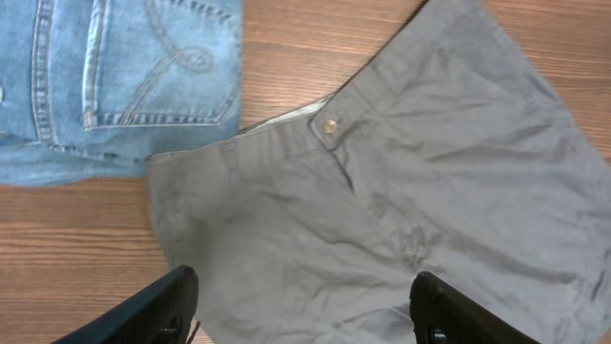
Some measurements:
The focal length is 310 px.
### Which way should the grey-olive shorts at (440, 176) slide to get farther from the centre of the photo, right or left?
right

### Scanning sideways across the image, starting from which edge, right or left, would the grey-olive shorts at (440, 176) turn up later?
left

